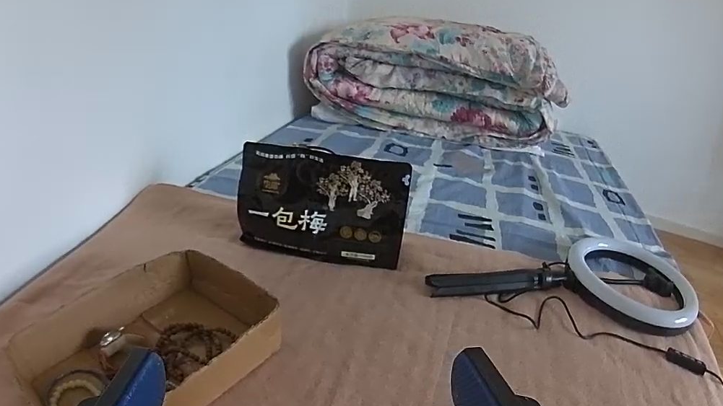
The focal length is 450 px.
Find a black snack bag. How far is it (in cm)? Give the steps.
Position in the image: (326, 205)
Endpoints: (237, 191), (405, 218)
Apparent size = √((405 - 237)² + (218 - 191)²) = 170 px
True size ≈ 23.3 cm
Depth = focal length · true size / apparent size = 450 · 23.3 / 170 = 61.7 cm
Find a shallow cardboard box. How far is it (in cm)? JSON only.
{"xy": [166, 290], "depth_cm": 52.3}
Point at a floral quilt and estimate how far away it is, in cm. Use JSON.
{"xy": [455, 81], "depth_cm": 110.2}
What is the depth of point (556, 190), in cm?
92.3
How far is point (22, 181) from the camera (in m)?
0.519
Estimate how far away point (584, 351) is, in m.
0.458
